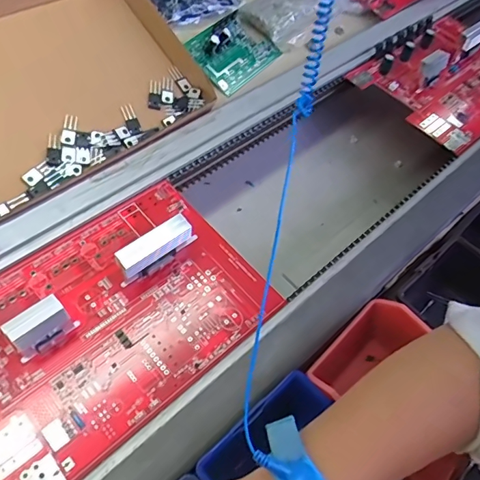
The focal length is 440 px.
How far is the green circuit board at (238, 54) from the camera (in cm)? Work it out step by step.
Edge pixels: (214, 85), (270, 40)
Physical span ≈ 10.2 cm
Span in the image = √((270 - 214)² + (85 - 40)²) = 72 px
Distance = focal length · physical span / span in the image = 440 · 10.2 / 72 = 62.3 cm
